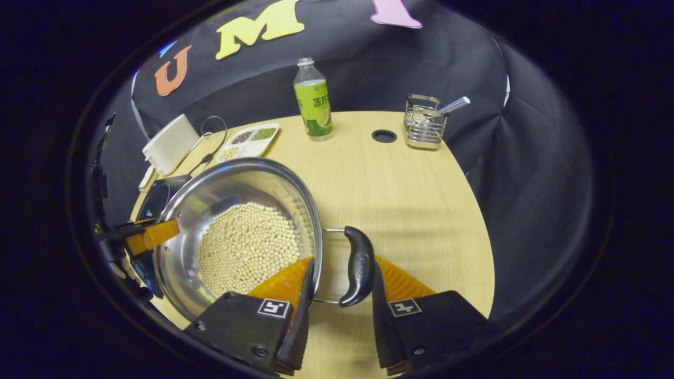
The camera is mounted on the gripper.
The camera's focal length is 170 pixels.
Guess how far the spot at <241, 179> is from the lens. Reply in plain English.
The depth of the spot at <241, 179> is 0.218 metres.
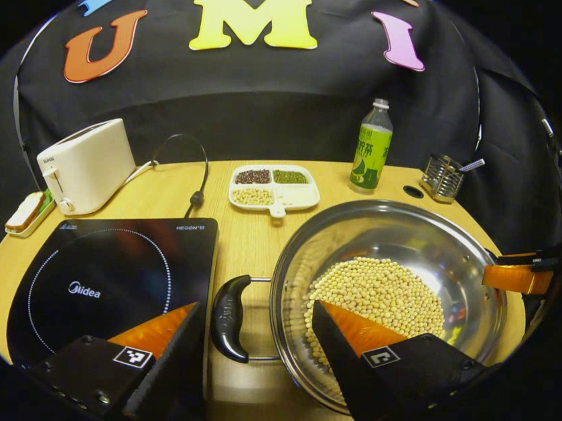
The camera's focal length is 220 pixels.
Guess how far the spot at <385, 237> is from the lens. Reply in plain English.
The depth of the spot at <385, 237> is 0.241 metres.
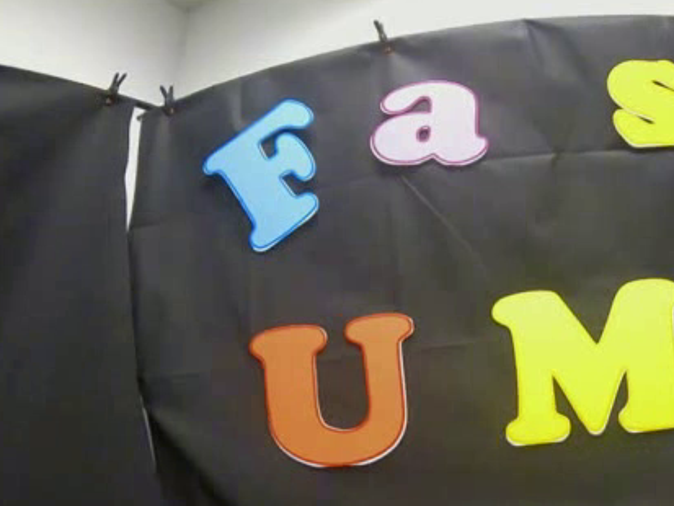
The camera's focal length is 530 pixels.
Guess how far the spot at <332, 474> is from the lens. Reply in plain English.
The depth of the spot at <332, 474> is 0.863 metres.
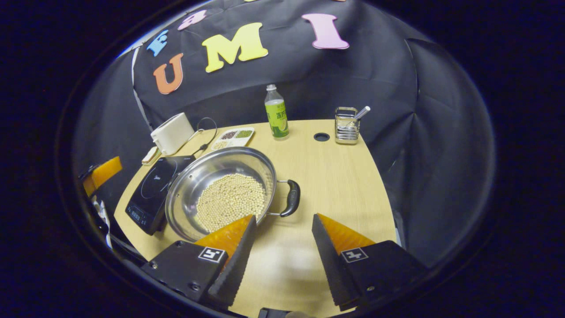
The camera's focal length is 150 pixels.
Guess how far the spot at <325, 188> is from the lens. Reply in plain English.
The depth of the spot at <325, 188> is 0.305 metres.
